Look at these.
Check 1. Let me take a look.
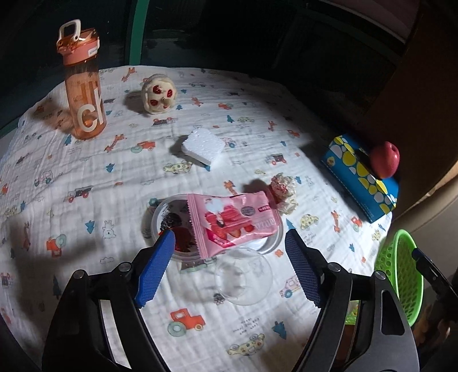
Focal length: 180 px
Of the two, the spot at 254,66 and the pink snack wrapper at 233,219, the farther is the spot at 254,66.
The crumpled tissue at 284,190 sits 251mm from the camera.
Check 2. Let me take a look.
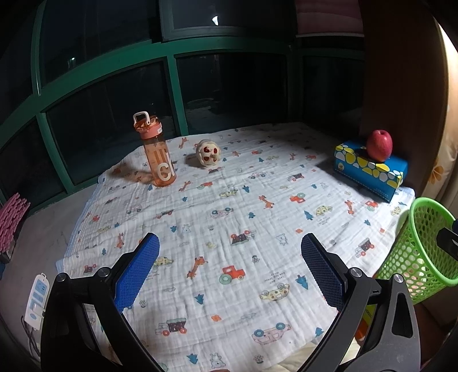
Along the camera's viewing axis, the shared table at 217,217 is 393mm out.
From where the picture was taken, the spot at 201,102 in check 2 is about 679mm away.
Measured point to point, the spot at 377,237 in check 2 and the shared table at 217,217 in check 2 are 365mm apart.
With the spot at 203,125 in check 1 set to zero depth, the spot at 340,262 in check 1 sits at -117mm.
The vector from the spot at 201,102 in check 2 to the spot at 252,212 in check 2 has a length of 526mm.
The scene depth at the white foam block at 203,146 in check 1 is 287mm.
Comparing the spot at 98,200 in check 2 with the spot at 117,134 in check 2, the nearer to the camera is the spot at 98,200 in check 2.
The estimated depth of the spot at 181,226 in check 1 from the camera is 206mm.
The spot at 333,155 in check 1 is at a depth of 367mm.
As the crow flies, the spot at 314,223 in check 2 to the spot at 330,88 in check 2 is 687mm.
